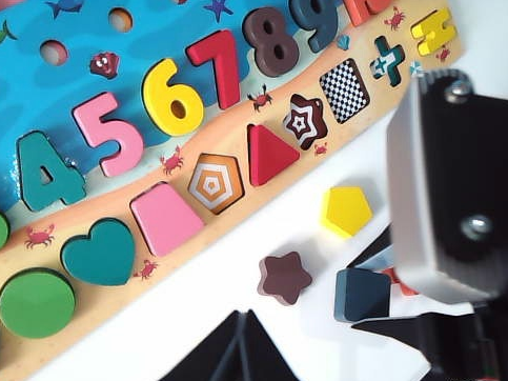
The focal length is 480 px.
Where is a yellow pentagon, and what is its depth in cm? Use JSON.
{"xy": [346, 209], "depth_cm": 26.5}
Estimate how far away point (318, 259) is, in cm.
26.8
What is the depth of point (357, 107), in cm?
27.7
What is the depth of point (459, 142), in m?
0.126
